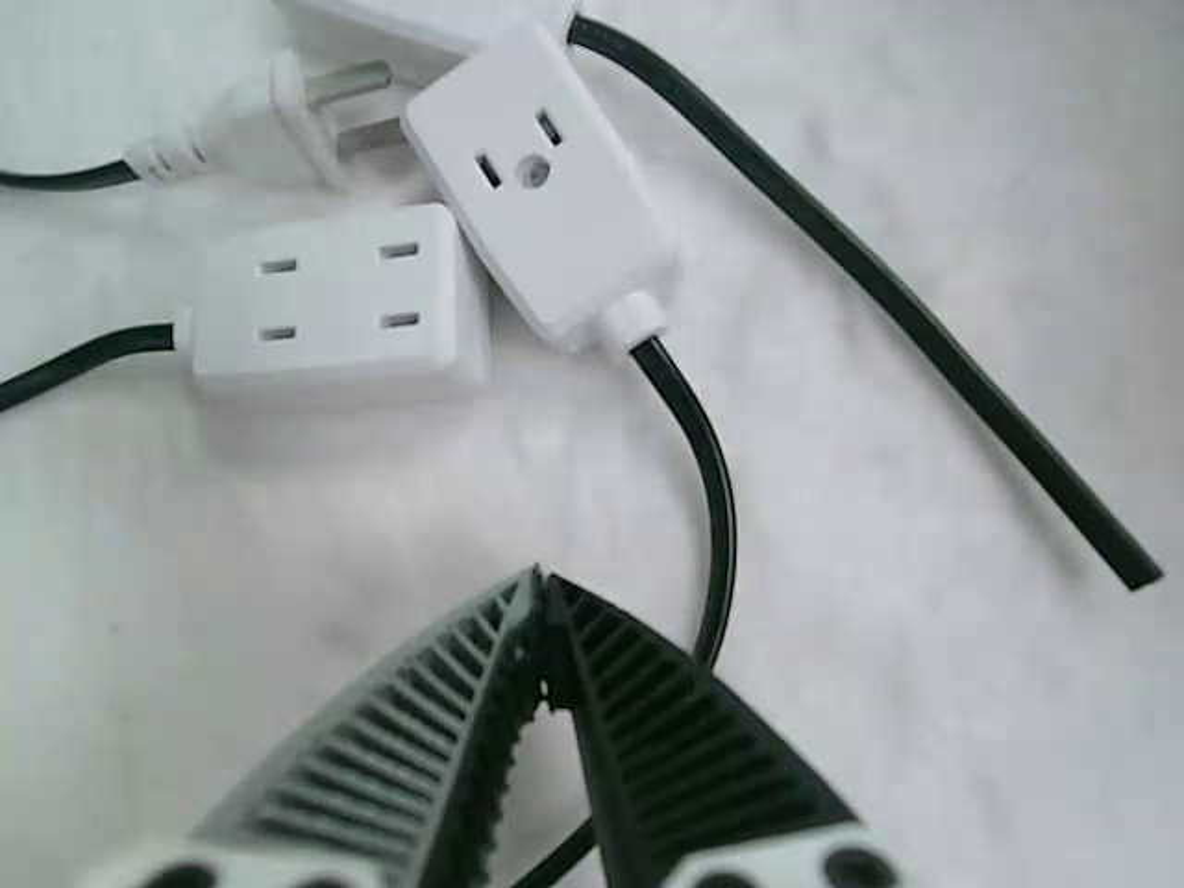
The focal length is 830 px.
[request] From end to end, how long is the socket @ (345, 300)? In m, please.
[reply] About 0.05 m, I think.
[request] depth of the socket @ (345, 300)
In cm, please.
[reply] 14 cm.
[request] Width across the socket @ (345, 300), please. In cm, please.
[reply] Roughly 3 cm.
